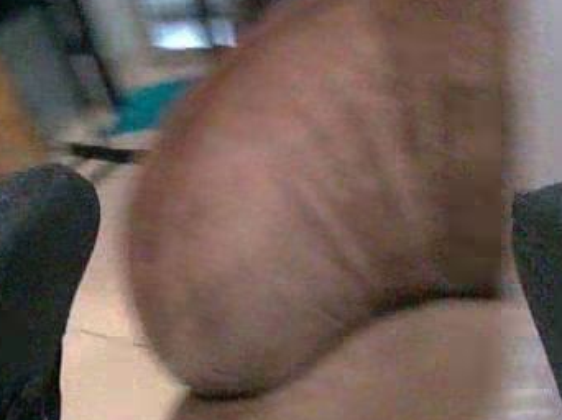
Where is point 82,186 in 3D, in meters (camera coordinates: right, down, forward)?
(-0.028, -0.003, 0.094)

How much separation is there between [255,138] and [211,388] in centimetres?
26.7

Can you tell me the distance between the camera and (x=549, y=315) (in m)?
0.094

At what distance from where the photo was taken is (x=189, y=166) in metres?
0.663

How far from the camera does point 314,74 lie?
2.269 feet

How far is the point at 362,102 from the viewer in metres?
0.696

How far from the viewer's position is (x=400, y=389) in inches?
26.76

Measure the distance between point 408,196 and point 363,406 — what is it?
0.217m

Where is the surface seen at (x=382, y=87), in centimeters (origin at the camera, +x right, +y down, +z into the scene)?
(10.5, -12.7, 69.5)

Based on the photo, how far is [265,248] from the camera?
2.235ft

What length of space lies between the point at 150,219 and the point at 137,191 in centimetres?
3.8

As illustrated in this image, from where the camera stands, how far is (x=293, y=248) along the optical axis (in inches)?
27.40

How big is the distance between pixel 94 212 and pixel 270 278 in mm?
595

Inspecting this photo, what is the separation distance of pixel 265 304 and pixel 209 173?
0.480 feet

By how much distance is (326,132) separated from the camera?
693 mm

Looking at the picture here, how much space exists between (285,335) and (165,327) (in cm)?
12.7

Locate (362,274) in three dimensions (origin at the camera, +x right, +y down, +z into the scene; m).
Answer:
(0.088, 0.069, 0.744)

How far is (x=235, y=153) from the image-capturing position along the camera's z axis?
26.31 inches
